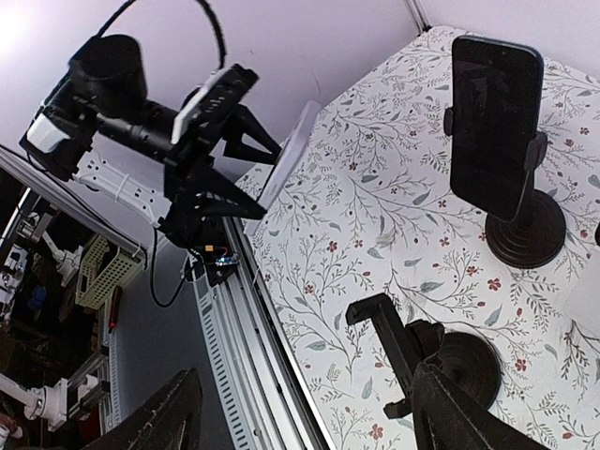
1. Range to the spot at pixel <217, 64>, in mm? Leave out the unit.
646
2. Range to the spot at pixel <243, 390>, in mm? Leave out the unit.
449
3. Range to the spot at pixel <437, 18>, in mm? Leave out the unit.
668
4. Range to the spot at pixel <161, 22>, in mm? Leave out the unit.
544
5. Range to the spot at pixel <465, 151>, in mm? Leave out the unit.
235
6. Range to the spot at pixel <36, 183>, in mm? Leave out the unit.
595
7. How far does the camera sit from the spot at pixel <274, 292>, in mm? Leave out the unit.
525
